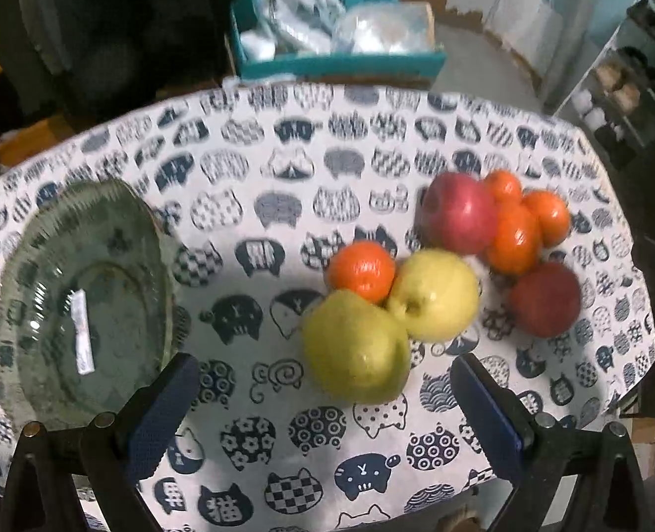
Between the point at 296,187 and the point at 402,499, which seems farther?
the point at 296,187

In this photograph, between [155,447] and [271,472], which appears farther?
[271,472]

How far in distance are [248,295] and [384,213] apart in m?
0.141

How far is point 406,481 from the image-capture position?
6.78 inches

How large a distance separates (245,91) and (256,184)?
11.7 cm

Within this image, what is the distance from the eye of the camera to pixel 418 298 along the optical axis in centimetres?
18.6

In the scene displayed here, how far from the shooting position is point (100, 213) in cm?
22.9

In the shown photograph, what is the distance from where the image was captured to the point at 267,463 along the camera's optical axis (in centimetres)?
17.1

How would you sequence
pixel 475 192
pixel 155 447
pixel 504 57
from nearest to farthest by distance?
pixel 155 447 < pixel 475 192 < pixel 504 57

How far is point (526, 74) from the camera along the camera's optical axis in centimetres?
112.0

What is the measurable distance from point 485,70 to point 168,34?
1300 millimetres

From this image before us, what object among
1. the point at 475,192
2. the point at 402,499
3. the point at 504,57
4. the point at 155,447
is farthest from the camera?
the point at 504,57

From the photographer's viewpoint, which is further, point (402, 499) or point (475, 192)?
point (475, 192)

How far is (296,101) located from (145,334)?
0.260 m

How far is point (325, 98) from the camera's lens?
11.32 inches

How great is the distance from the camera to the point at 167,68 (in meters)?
0.482

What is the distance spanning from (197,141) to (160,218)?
8.1cm

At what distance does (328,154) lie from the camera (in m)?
0.277

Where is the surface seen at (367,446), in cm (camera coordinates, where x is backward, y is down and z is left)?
(-18.8, 12.8, -2.9)

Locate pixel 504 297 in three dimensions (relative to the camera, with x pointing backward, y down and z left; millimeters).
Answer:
(-258, 31, -171)

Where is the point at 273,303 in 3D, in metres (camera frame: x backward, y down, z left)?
(-0.217, 0.027, 0.039)

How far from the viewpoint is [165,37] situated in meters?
0.377

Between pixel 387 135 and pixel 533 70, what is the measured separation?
62.89 inches
